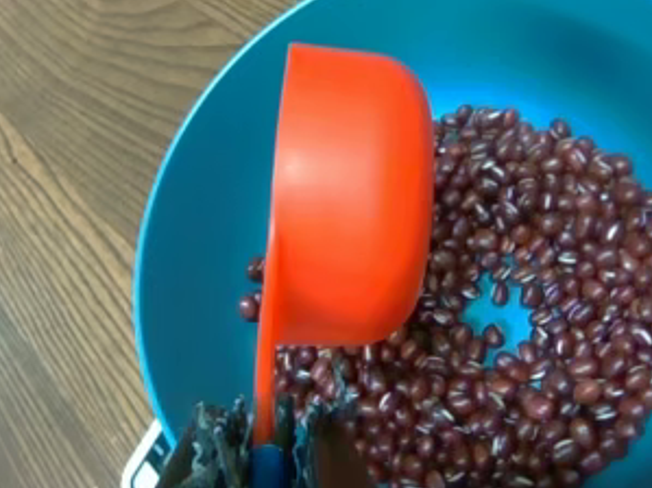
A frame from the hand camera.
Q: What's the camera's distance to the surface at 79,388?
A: Around 33.5 cm.
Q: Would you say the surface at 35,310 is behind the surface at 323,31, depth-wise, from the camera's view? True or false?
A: true
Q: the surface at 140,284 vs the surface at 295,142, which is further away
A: It would be the surface at 140,284.
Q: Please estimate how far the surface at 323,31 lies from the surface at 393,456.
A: Roughly 13.1 cm in a straight line.
